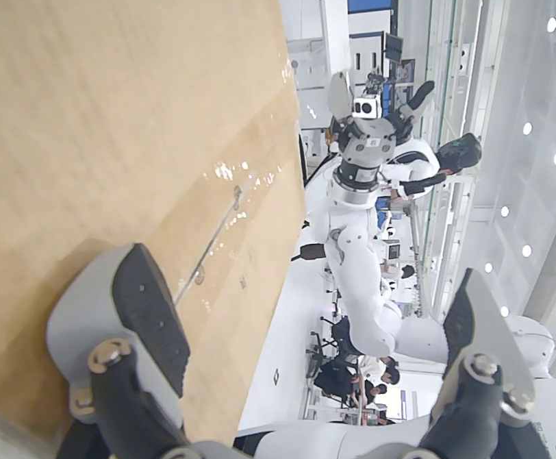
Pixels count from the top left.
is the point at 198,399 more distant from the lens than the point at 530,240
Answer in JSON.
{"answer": false}

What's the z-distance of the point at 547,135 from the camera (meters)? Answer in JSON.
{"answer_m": 6.5}

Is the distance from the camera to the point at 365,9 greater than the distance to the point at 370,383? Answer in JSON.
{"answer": true}

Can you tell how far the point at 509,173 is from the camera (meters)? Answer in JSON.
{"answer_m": 7.3}

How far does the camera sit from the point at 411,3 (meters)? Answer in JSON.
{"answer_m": 7.3}

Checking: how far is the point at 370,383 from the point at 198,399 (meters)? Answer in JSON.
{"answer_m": 5.5}

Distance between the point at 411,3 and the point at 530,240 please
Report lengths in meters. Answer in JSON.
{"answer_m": 6.0}

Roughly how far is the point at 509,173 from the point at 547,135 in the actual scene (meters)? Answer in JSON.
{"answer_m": 1.1}

